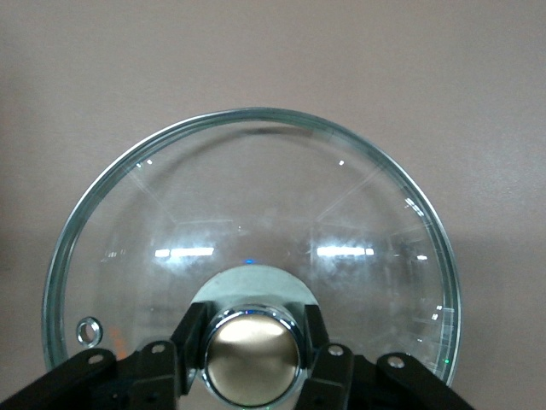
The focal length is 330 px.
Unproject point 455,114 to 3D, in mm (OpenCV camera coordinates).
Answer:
(121, -64, 220)

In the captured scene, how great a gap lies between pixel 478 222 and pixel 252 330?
6.76 inches

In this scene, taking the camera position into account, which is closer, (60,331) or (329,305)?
(60,331)

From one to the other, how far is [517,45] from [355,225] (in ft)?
0.532

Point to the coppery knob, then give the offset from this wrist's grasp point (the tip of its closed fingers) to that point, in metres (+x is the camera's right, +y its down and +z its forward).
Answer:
(251, 356), offset (0.000, -0.003, -0.031)

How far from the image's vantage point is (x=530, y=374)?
0.216m

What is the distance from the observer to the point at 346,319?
225 millimetres

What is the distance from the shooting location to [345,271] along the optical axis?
0.740 feet

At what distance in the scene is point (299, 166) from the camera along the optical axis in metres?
0.223

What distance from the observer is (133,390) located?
0.285ft

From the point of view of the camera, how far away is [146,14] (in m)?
0.226

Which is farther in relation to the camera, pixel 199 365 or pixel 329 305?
pixel 329 305

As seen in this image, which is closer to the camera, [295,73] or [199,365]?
[199,365]

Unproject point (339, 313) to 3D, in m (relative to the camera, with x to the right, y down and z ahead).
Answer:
(0.044, 0.072, 0.225)

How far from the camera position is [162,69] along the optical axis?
225 mm

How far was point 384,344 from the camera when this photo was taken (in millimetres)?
218

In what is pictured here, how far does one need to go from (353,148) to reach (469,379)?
0.171m
